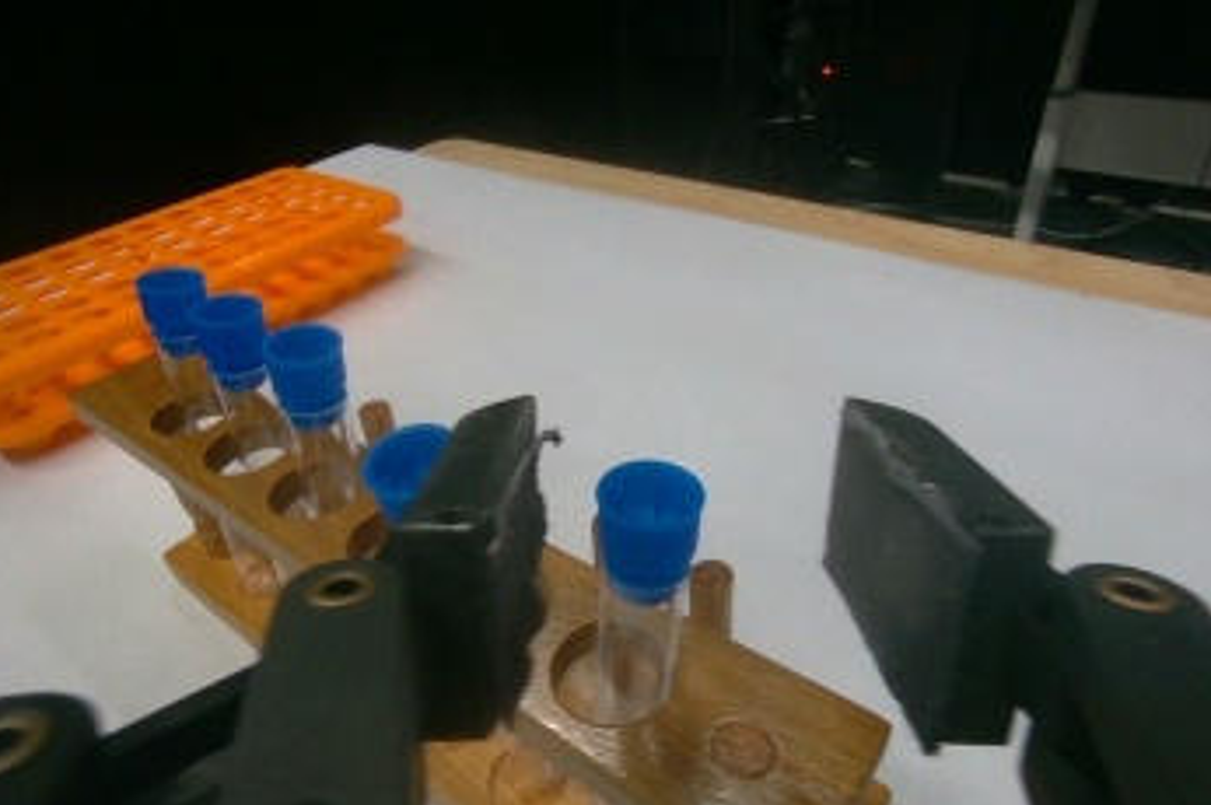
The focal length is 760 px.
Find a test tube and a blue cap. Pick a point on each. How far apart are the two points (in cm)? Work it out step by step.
Test tube: at (306, 344), depth ≈ 16.2 cm
Blue cap: at (652, 495), depth ≈ 12.0 cm
Difference across the image ≈ 7.7 cm
Depth difference = 16.2 − 12.0 = 4.2 cm
Straight-line distance = √(difference across the image² + depth difference²) = √(7.7² + 4.2²) = 8.8 cm
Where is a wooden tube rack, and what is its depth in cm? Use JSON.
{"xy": [733, 768], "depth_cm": 12.2}
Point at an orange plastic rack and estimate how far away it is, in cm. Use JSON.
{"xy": [8, 337], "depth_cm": 34.0}
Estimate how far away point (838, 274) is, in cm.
43.7
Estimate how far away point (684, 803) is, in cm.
11.8
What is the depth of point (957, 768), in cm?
20.5
